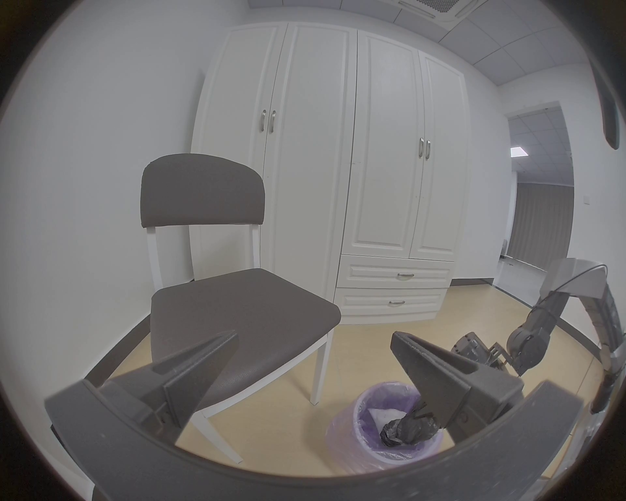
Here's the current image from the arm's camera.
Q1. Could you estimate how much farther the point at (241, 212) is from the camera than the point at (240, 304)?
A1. Around 6.0 inches deeper.

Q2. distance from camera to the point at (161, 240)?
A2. It's about 29.7 inches away.

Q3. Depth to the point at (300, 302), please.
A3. 15.9 inches.

